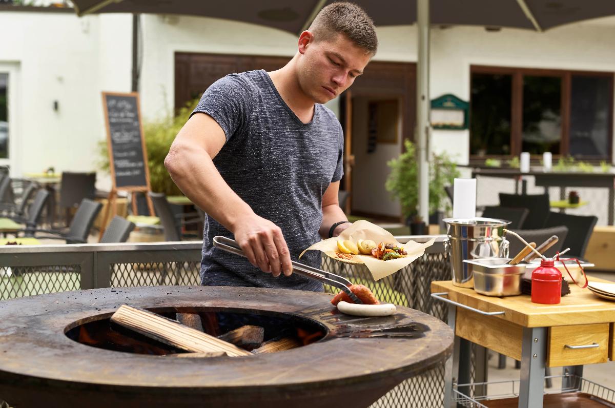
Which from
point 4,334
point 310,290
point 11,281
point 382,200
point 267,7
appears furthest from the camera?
point 382,200

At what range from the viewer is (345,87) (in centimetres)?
216

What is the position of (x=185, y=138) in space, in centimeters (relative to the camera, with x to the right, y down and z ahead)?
(-31, -17, 192)

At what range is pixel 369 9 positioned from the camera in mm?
6285

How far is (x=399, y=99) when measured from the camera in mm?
12641

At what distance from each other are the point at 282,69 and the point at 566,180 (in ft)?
20.4

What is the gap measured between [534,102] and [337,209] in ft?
36.3

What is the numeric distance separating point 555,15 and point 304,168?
4594 mm

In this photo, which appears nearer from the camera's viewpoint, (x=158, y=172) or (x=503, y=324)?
(x=503, y=324)

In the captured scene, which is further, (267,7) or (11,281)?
(267,7)

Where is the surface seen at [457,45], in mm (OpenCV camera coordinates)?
(2415, -2555, 12219)

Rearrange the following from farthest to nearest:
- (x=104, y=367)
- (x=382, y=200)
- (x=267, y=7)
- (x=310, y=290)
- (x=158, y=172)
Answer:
(x=382, y=200) > (x=158, y=172) > (x=267, y=7) > (x=310, y=290) > (x=104, y=367)

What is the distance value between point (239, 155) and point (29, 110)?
11729mm

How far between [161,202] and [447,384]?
3.61 metres

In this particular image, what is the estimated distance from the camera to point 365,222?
2.36m

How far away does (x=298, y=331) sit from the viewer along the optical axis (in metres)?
1.93

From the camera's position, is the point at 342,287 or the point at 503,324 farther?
the point at 503,324

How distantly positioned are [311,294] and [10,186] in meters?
8.87

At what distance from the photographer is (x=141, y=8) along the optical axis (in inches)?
233

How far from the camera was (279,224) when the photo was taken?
2.17 metres

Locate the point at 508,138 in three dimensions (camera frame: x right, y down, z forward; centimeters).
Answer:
(338, -110, 1279)

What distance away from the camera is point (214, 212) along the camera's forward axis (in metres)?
1.83

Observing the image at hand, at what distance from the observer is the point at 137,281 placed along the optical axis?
2.97m
